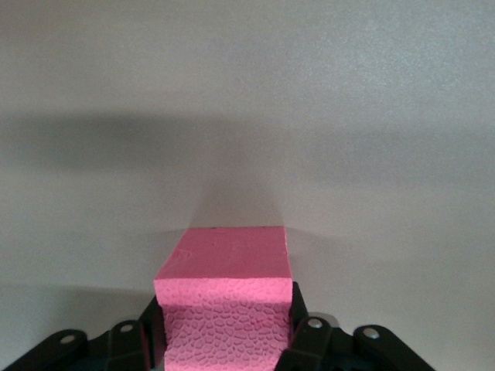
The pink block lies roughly 4.5 cm from the fingertips.
